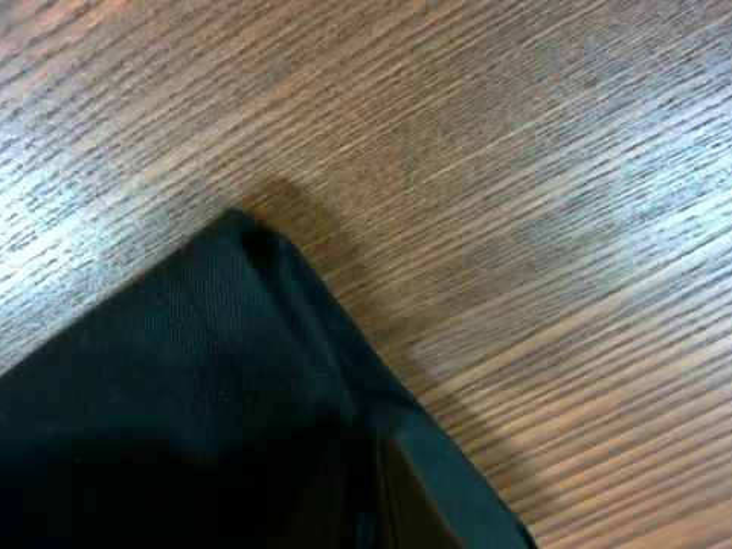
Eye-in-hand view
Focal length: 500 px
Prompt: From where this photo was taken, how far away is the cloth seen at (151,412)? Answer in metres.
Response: The depth is 0.132 metres.

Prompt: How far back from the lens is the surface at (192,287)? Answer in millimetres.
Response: Depth: 120 millimetres.

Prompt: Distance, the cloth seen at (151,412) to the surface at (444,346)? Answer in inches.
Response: Best guess: 3.2 inches.

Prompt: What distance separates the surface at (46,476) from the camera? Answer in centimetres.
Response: Maybe 13.8 centimetres.

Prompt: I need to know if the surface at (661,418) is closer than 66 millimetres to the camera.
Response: no

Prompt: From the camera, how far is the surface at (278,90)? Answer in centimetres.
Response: 10.7 centimetres or so.

